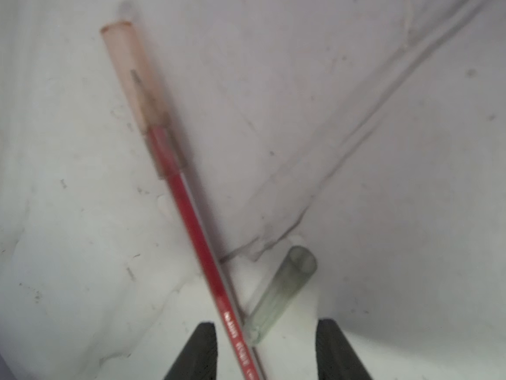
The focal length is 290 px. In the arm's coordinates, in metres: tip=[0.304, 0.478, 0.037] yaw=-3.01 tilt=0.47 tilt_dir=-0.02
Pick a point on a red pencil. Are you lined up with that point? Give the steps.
Red pencil: at (136, 75)
Spot straight below the gripper: (284, 301)
Error right in the picture ≈ -0.054 m
Error up in the picture ≈ 0.073 m
Picture right, in the arm's axes = (cos(yaw), sin(yaw)) = (cos(-3.01), sin(-3.01)) = (-0.991, -0.131)
Picture up, in the arm's axes = (-sin(yaw), cos(yaw)) = (0.131, -0.991)
Move = error right · picture right + error up · picture up = -0.054 · (-0.991, -0.131) + 0.073 · (0.131, -0.991) = (0.063, -0.065) m
Target = tip + move = (0.304, 0.478) + (0.063, -0.065) = (0.367, 0.413) m
Distance to move = √(0.063² + (-0.065)²) = 0.091 m
Lined up (within 0.02 m)? 0.091 ≥ 0.02, so no
